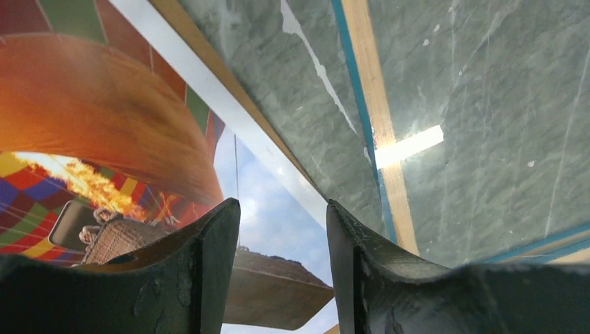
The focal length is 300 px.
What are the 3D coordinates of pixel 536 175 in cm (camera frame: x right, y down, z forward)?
(20.7, 0.6, 25.4)

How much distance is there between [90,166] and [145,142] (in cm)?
4.1

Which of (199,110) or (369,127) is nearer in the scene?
(199,110)

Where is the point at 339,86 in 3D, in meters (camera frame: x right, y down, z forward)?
(0.030, -0.056, 0.203)

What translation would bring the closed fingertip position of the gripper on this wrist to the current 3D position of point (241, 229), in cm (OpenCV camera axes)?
(-3.4, 3.0, 8.3)

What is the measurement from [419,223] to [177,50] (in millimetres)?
227

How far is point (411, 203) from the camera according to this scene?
249 millimetres

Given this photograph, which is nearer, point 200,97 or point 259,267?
point 200,97

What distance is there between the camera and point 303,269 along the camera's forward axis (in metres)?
0.255

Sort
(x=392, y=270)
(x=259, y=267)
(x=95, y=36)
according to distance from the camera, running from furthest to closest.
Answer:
1. (x=259, y=267)
2. (x=95, y=36)
3. (x=392, y=270)

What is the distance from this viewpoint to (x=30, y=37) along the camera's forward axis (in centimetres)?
16.5

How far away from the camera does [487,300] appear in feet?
0.103

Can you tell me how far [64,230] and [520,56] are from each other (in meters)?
0.349

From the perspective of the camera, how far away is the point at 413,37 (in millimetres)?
196

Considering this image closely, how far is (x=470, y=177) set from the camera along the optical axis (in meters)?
0.246

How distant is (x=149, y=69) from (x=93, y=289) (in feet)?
0.540

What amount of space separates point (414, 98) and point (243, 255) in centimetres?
17.7

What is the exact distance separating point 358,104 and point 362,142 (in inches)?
1.14

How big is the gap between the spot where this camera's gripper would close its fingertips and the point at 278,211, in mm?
81

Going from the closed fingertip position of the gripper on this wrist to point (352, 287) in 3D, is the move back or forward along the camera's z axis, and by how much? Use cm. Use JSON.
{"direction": "back", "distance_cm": 6.7}

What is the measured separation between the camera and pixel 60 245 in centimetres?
21.8

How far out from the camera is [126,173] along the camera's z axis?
202 millimetres

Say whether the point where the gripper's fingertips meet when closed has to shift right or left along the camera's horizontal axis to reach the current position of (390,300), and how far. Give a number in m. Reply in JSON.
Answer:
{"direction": "right", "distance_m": 0.023}

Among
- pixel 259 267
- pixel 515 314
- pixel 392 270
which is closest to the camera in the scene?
pixel 515 314

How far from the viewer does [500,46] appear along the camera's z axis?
0.674 ft

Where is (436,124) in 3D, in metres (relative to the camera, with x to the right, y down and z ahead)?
(0.106, -0.033, 0.223)

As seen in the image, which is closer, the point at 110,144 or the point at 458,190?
the point at 110,144
